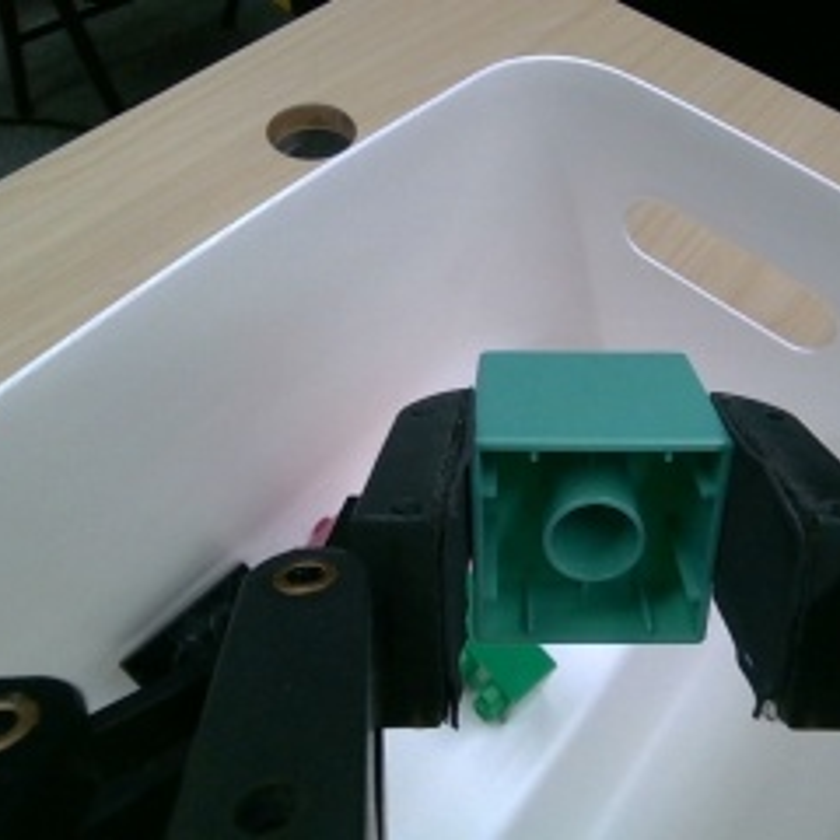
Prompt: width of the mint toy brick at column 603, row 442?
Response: 2.8 centimetres or so.

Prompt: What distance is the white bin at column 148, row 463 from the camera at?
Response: Roughly 20.8 centimetres from the viewpoint.

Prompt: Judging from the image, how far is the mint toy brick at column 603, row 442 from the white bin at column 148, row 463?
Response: About 17.0 centimetres.

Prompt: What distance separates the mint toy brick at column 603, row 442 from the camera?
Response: I'd say 8.0 centimetres.

